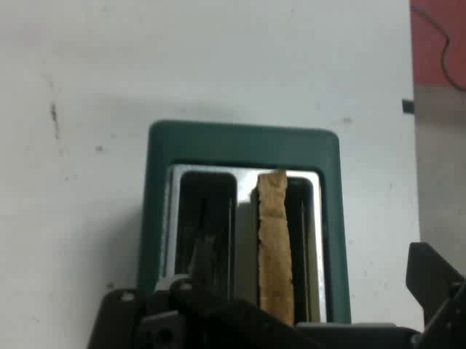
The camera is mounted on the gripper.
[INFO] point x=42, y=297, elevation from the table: 0.0 inches.
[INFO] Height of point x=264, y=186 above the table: 7.8 inches.
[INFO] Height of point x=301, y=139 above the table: 6.3 inches.
